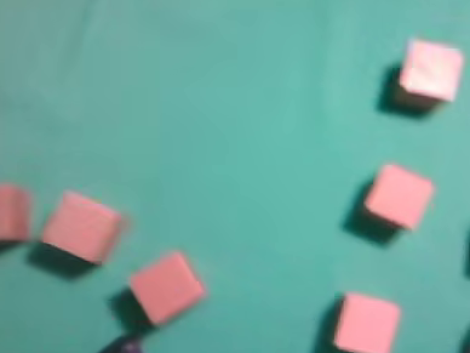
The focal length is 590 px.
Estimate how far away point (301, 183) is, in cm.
37.1
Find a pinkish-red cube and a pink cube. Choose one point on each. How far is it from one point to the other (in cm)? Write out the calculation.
Pinkish-red cube: pixel (85, 228), depth: about 32.6 cm
Pink cube: pixel (167, 286), depth: about 32.4 cm
Difference across the image: about 5.5 cm
Depth difference = 32.6 - 32.4 = 0.2 cm
Distance = sqrt(difference across the image^2 + depth difference^2) = sqrt(5.5^2 + 0.2^2) = 5.5 cm
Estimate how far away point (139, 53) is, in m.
0.378
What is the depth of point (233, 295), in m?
0.355
